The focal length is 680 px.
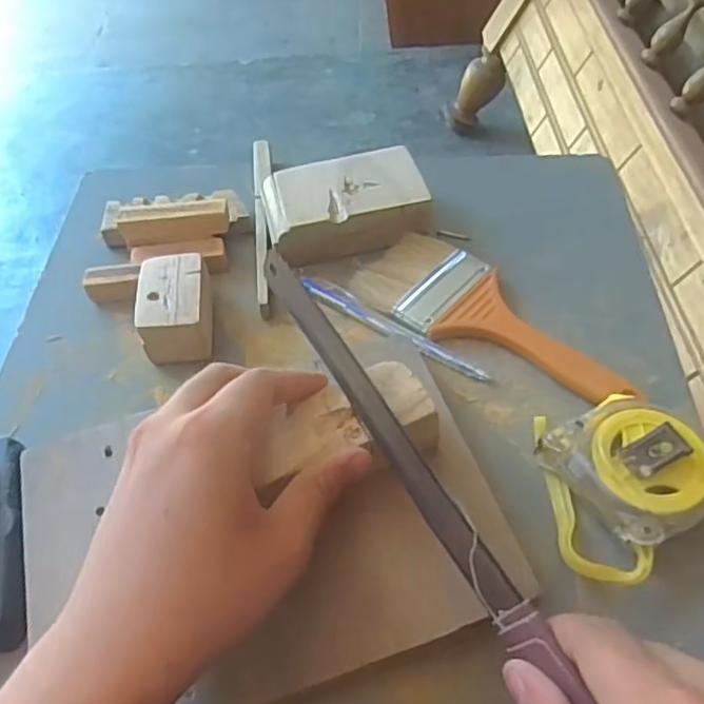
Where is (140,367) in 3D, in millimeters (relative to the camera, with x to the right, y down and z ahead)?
(-129, 9, 413)

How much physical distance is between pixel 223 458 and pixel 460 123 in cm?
118.0

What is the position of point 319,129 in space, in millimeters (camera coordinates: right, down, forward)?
(-64, -445, 1349)

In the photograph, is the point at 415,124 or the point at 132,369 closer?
the point at 132,369

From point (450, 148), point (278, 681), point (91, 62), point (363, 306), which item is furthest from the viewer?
point (91, 62)

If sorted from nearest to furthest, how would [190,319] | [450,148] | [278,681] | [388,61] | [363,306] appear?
[278,681] < [190,319] < [363,306] < [450,148] < [388,61]

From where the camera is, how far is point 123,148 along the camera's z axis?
1.317m

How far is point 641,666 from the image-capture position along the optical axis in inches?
7.73

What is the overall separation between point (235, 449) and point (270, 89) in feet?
4.315

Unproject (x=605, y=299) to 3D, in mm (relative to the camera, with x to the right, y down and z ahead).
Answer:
(157, -32, 420)

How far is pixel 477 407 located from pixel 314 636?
15.2cm

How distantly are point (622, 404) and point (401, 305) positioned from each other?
13.9 centimetres

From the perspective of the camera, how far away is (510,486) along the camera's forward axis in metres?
0.346

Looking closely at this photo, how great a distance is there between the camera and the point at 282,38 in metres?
2.059

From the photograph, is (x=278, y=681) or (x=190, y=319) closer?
(x=278, y=681)

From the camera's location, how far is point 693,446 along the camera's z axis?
321 mm

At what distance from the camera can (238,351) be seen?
0.411m

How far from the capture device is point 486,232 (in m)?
0.457

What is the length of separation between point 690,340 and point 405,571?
472 millimetres

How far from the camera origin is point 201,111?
54.60 inches

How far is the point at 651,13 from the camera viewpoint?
941 mm

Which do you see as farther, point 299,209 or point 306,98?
point 306,98

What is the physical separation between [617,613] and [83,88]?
59.59 inches
